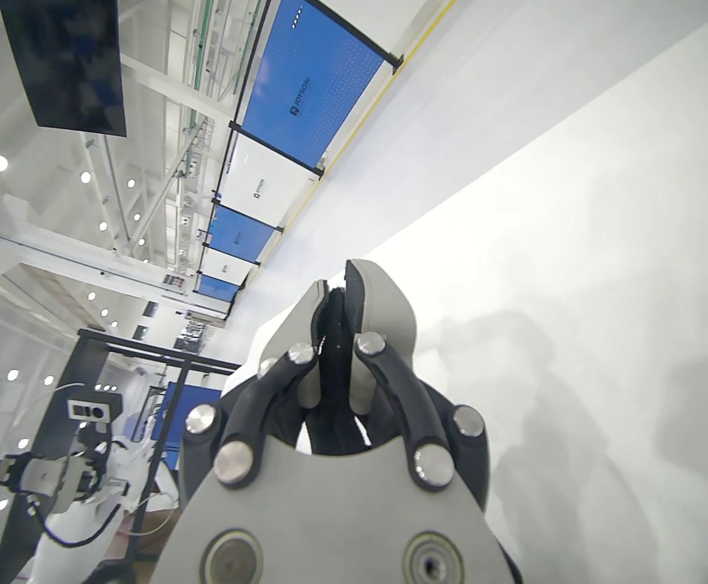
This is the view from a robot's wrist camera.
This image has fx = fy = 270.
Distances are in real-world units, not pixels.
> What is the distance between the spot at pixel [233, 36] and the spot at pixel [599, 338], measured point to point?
Roughly 480.1 centimeters.
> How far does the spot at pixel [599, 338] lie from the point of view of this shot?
Roughly 10.7 centimeters.
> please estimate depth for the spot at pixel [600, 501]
Roughly 8.7 centimeters.
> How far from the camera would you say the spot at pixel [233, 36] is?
Roughly 330.0 centimeters.
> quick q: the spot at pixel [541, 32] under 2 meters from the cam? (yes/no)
Yes.
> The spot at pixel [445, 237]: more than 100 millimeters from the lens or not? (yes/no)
Yes.
